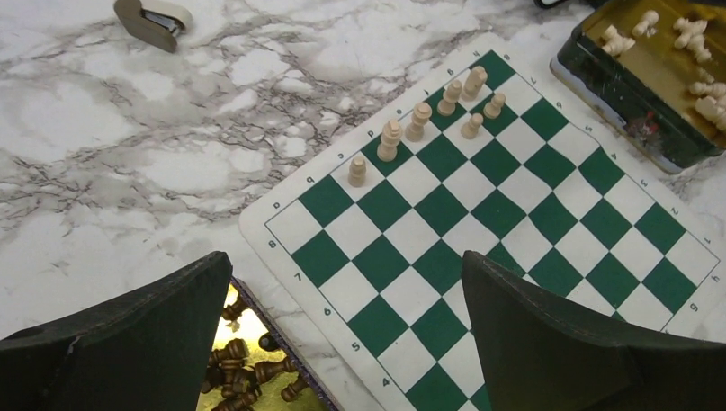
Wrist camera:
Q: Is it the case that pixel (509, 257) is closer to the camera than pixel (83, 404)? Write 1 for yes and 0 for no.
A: 0
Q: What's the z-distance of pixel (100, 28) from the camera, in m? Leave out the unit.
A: 0.398
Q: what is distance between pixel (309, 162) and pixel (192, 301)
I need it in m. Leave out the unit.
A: 0.257
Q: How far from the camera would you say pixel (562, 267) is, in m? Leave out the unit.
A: 0.343
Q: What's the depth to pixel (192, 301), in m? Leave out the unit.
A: 0.114
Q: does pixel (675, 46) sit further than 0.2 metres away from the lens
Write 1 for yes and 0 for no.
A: 1
